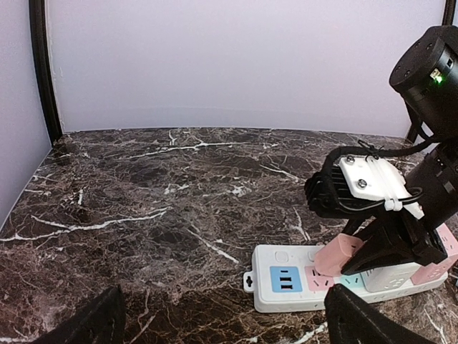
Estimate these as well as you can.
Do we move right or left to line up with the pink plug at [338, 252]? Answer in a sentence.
Compared with the jaws, the pink plug at [338, 252] is off to the right.
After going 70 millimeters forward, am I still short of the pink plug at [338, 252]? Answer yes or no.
Yes.
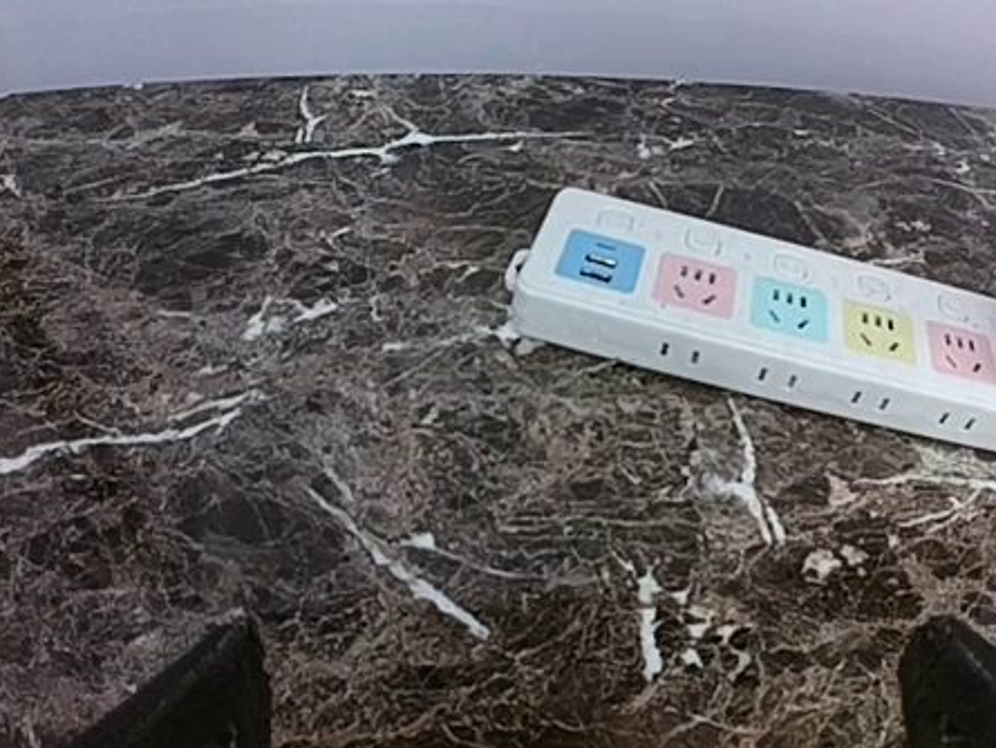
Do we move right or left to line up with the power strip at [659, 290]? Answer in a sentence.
Compared with the jaws, the power strip at [659, 290] is off to the right.
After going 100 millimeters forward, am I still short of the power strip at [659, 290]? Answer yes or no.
Yes.
